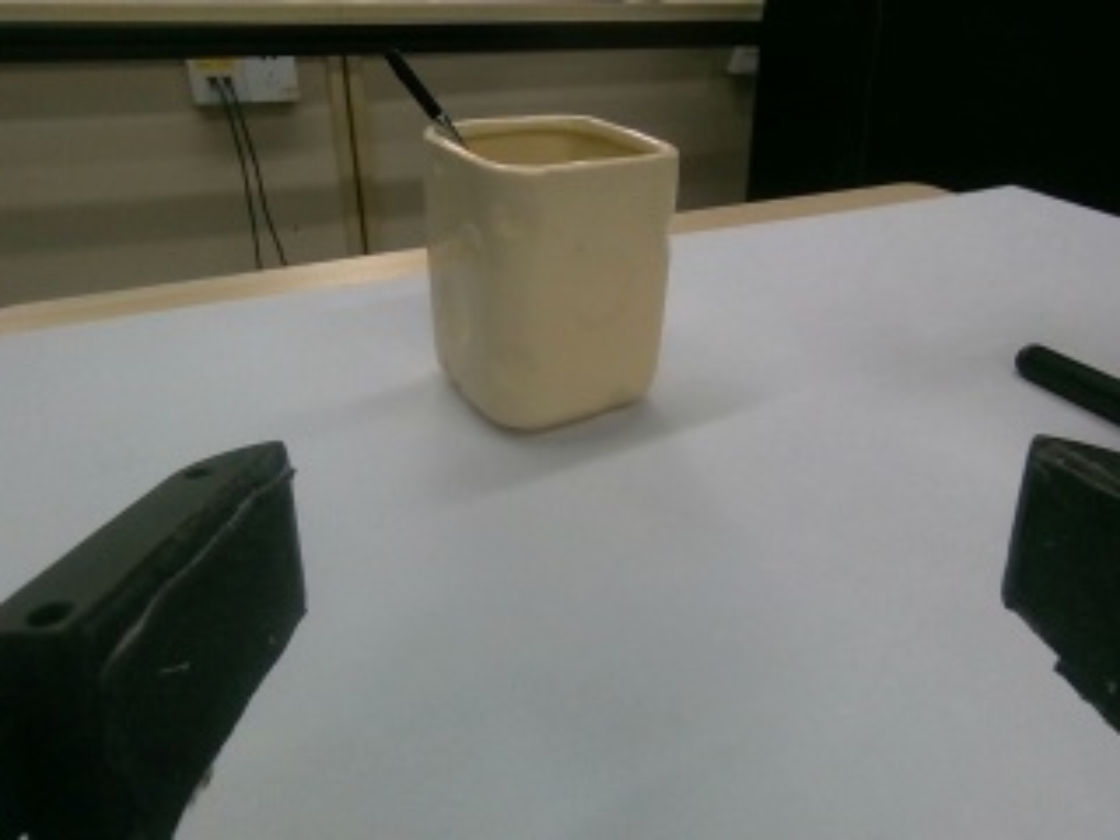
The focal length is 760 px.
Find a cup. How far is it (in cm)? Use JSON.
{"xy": [547, 208], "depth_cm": 25.8}
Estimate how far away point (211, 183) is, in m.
1.300
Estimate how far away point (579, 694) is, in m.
0.207
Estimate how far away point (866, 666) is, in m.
0.218
